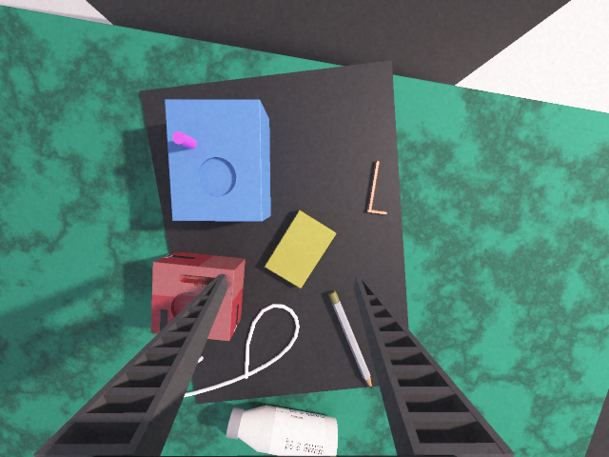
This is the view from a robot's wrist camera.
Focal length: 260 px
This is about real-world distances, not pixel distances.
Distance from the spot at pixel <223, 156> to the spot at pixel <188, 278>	135 millimetres
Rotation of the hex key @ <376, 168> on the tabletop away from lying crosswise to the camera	83 degrees
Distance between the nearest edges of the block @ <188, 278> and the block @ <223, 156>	46 millimetres
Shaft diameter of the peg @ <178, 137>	10 millimetres
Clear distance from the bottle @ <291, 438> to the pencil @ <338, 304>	57 millimetres
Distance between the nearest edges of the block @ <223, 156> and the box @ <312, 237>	25 millimetres
